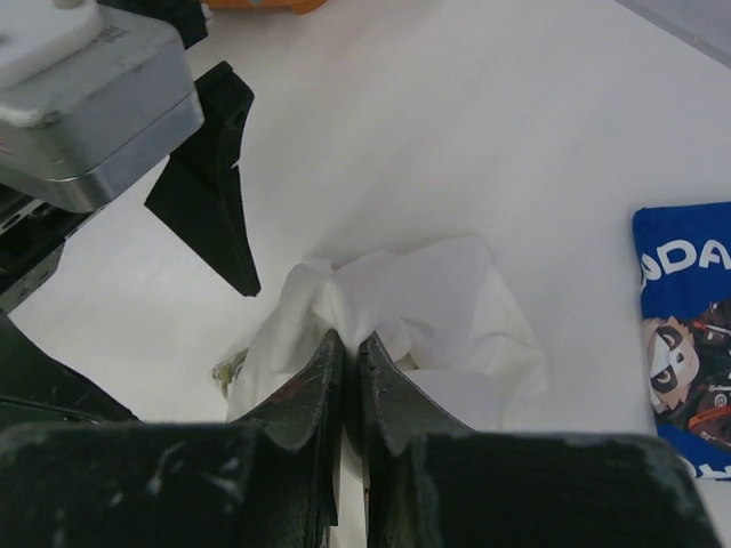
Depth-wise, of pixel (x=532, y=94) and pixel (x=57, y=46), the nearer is pixel (x=57, y=46).
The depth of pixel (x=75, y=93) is 79 mm.
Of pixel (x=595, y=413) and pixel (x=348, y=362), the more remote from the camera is pixel (x=595, y=413).
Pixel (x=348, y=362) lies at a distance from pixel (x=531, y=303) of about 354 mm.
